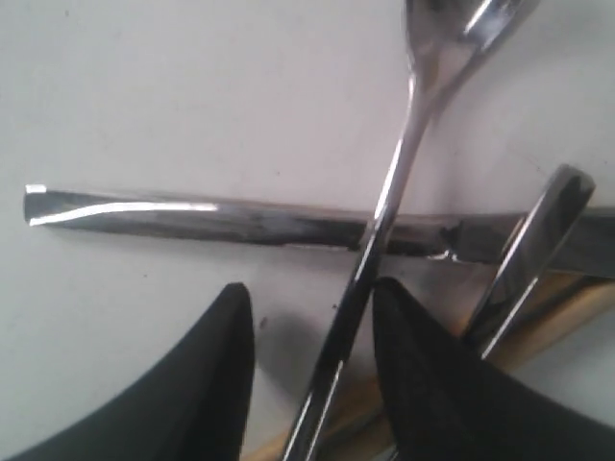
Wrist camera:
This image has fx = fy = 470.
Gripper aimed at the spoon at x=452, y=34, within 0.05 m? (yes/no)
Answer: no
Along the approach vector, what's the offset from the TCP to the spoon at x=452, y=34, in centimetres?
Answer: 3.3 cm
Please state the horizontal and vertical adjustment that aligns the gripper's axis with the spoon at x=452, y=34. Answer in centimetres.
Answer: right by 3.7 cm and up by 7.3 cm
